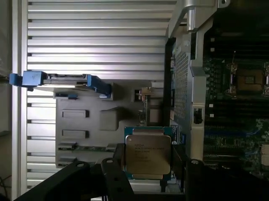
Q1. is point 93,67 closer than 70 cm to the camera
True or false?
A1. True

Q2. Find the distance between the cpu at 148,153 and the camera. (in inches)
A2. 5.5 in

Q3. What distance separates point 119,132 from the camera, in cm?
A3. 37.4 cm

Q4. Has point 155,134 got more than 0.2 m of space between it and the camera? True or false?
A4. False

